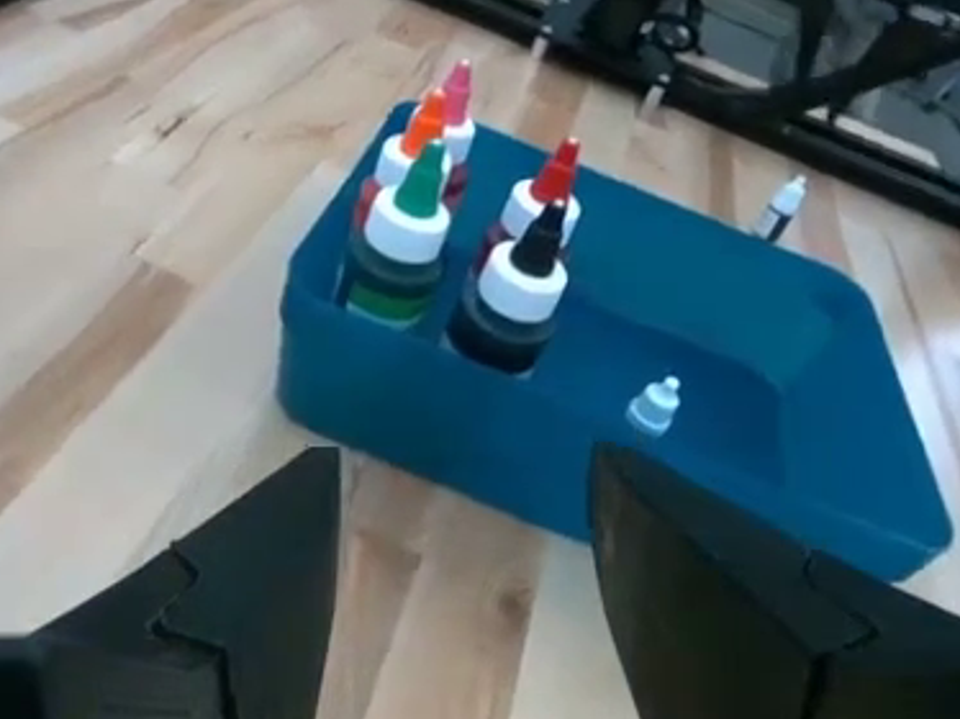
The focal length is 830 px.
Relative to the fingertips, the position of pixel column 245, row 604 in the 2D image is lower.
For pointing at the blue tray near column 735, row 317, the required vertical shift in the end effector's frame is down.
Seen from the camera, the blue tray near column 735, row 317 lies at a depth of 17.5 inches.
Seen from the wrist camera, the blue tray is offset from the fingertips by 6.7 inches to the right.
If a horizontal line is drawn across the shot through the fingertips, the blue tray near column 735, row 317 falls above it.
